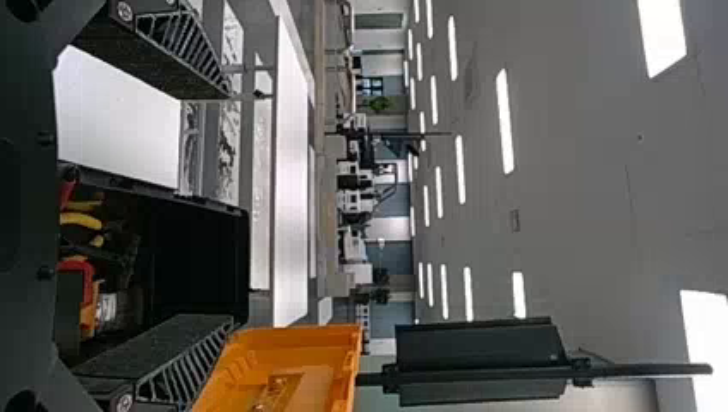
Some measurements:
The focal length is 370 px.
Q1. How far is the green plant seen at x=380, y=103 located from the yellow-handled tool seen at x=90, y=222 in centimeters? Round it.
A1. 953cm

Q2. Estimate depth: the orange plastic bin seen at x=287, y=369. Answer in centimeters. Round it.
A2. 45cm

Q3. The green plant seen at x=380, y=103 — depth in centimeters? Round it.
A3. 958cm

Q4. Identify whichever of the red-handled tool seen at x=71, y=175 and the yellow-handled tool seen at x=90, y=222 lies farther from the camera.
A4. The yellow-handled tool

